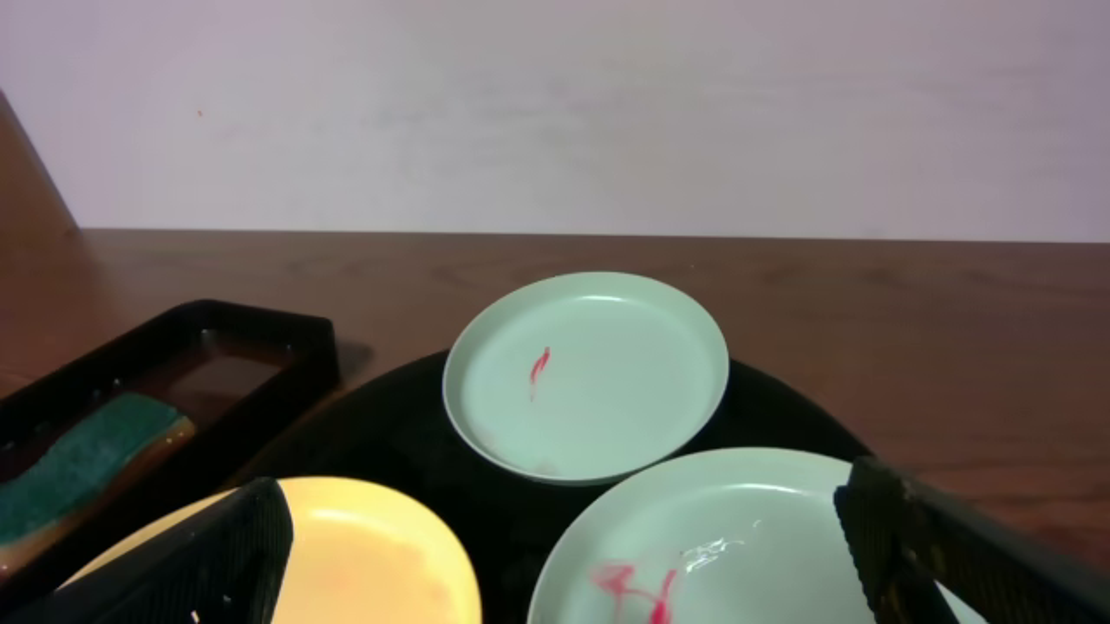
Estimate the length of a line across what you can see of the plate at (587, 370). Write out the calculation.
Actual span ≈ 18.3 cm
Edges: (452, 421), (721, 332)
Span in pixels = √((721 − 452)² + (421 − 332)²) = 283 px
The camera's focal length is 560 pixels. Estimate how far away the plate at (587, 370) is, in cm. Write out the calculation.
Depth = focal length × actual span / span in pixels = 560 × 18.3 / 283 = 36.2 cm
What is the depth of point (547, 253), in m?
0.600
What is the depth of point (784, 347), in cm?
41.4
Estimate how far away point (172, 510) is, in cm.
31.9
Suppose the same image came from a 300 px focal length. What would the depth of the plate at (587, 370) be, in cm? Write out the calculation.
Depth = focal length × actual span / span in pixels = 300 × 18.3 / 283 = 19.4 cm
